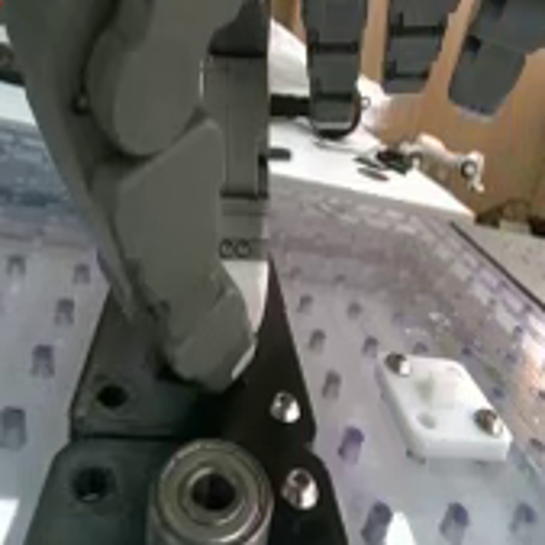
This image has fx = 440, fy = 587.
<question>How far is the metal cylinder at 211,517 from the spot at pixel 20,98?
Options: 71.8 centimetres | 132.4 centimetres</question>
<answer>71.8 centimetres</answer>
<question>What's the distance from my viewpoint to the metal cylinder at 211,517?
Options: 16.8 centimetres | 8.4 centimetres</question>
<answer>8.4 centimetres</answer>
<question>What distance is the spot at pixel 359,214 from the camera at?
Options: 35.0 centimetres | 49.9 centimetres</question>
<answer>35.0 centimetres</answer>
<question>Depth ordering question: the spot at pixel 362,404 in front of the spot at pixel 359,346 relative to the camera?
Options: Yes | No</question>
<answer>Yes</answer>
